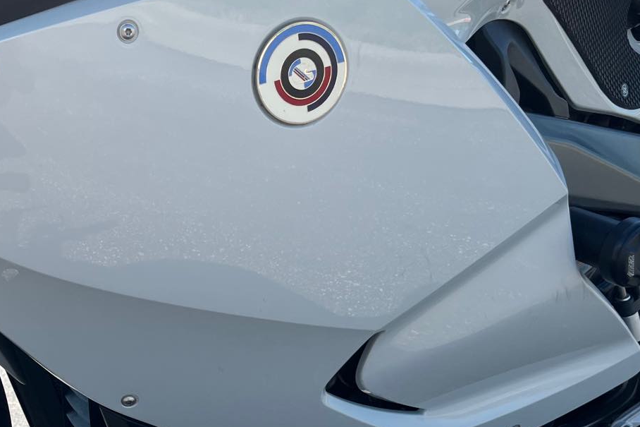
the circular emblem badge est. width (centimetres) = 8
